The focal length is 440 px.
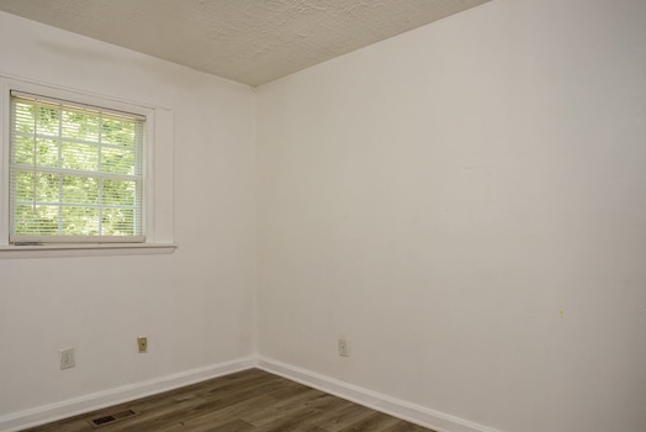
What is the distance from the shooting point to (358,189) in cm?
312

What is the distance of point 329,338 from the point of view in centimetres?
326

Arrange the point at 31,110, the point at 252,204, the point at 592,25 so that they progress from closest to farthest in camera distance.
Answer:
the point at 592,25 < the point at 31,110 < the point at 252,204

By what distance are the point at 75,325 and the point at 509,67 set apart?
9.95 ft

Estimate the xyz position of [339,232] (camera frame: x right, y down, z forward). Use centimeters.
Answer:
(12, 12, 323)

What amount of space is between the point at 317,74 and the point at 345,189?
943mm

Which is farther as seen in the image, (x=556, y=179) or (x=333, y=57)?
(x=333, y=57)

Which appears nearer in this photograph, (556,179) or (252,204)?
(556,179)

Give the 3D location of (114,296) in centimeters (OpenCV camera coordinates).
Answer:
(-145, 56, 292)

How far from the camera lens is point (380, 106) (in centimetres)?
301

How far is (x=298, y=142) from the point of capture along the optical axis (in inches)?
139

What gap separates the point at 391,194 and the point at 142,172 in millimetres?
1791

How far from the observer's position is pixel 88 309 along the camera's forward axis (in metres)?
2.79

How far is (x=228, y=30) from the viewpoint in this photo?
9.18ft

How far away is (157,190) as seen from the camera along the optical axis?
10.4ft

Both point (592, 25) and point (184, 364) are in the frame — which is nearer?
point (592, 25)

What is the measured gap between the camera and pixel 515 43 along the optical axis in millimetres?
2447

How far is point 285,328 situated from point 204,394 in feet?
2.71

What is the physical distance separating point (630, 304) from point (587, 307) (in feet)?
0.56

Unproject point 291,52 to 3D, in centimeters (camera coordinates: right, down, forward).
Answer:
(-23, -117, 316)

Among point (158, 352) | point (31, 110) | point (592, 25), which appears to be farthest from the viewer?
point (158, 352)

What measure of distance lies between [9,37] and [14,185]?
0.88 m

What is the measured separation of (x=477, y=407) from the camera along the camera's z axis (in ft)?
8.19
